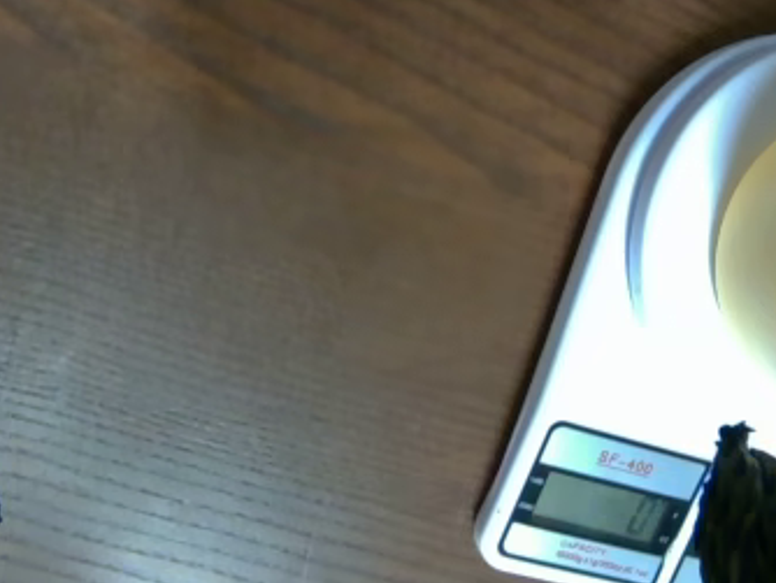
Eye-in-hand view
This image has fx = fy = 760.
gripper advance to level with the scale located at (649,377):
15 centimeters.
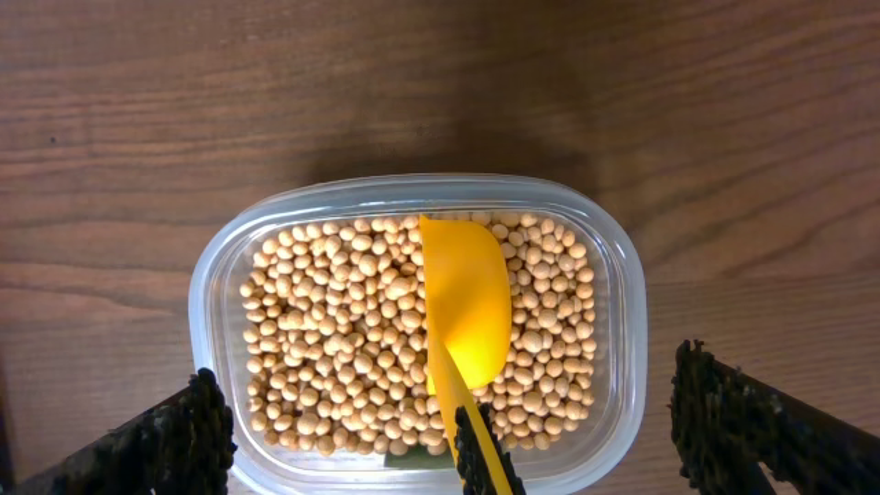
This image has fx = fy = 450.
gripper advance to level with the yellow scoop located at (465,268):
6 centimeters.
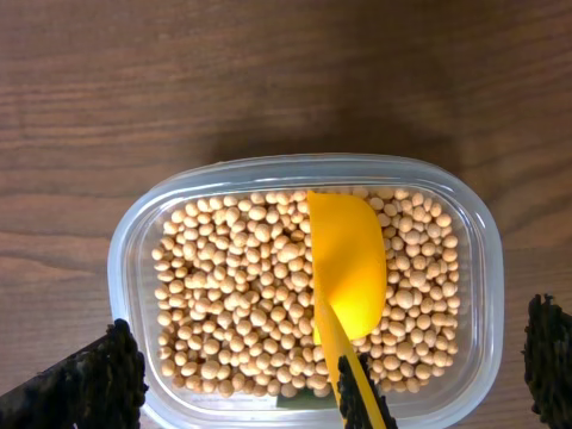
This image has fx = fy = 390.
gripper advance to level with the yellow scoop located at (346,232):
6 centimeters.
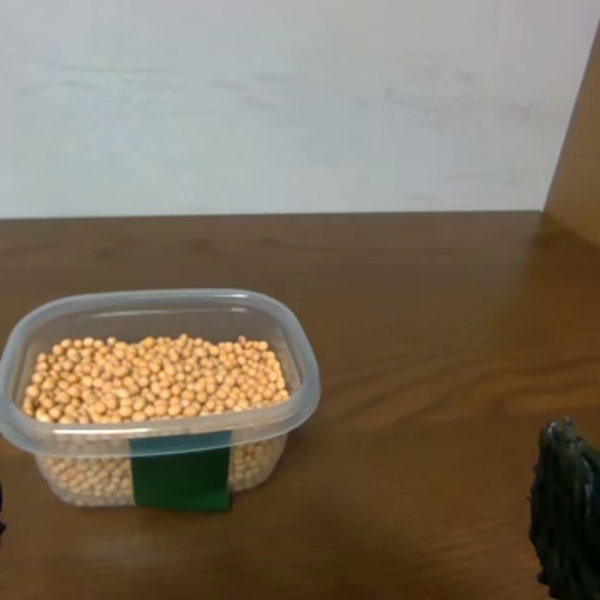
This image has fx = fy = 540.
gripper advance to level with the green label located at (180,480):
13 centimeters.
